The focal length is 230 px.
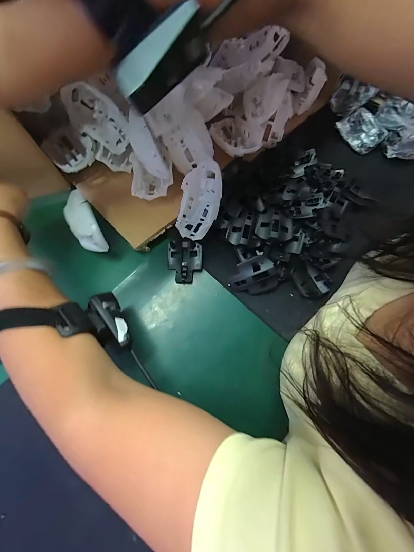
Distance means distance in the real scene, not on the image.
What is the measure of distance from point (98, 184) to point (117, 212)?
80mm

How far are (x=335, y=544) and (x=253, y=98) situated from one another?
20.38 inches

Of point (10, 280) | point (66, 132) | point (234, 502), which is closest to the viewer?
point (234, 502)

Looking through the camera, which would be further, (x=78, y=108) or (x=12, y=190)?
(x=78, y=108)

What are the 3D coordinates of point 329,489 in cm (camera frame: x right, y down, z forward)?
(6.2, 10.9, 11.7)

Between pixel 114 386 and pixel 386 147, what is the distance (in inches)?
22.41

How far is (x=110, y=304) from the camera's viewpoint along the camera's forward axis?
0.267 m

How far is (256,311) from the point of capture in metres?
0.334

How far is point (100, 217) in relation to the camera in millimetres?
387

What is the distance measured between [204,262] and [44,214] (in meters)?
0.289

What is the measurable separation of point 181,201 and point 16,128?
0.229 metres

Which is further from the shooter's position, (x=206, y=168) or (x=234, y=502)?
(x=206, y=168)

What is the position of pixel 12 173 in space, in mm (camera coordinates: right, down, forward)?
(-290, -152, 342)

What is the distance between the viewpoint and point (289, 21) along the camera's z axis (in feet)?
0.573

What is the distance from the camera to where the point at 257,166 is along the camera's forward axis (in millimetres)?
394

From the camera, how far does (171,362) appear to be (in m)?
0.310

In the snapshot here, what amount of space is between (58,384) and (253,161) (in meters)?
0.416

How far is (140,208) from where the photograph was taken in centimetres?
38.1

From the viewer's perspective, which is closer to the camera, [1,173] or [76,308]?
[76,308]

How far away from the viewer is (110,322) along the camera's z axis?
0.256 metres

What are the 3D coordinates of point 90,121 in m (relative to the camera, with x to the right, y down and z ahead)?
(-0.188, -0.249, 0.370)

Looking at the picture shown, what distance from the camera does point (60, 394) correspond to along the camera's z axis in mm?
179

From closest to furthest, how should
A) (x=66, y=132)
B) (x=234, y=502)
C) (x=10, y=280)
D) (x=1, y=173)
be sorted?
(x=234, y=502) → (x=10, y=280) → (x=1, y=173) → (x=66, y=132)
